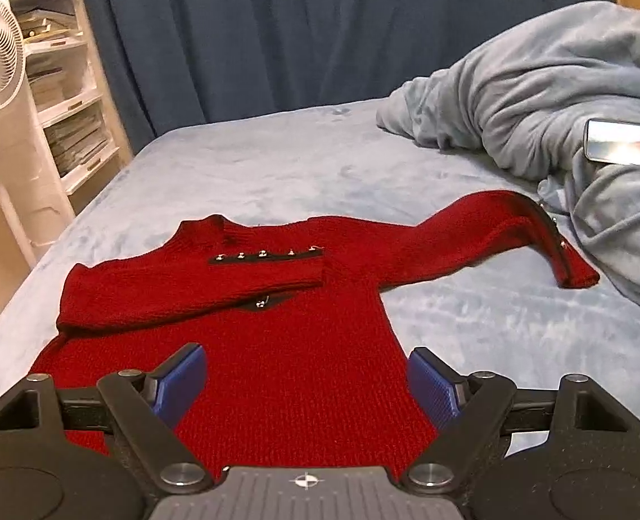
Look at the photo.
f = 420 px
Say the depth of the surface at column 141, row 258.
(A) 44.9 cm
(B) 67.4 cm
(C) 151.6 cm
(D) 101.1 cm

(B) 67.4 cm

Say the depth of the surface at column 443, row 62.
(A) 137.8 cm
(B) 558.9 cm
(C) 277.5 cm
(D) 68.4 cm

(A) 137.8 cm

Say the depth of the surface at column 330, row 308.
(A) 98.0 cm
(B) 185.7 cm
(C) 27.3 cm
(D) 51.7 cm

(D) 51.7 cm

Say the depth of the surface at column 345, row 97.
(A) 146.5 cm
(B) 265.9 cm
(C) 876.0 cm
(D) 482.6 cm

(A) 146.5 cm

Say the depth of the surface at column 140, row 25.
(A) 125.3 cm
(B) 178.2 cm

(A) 125.3 cm

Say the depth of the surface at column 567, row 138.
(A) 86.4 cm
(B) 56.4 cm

(B) 56.4 cm

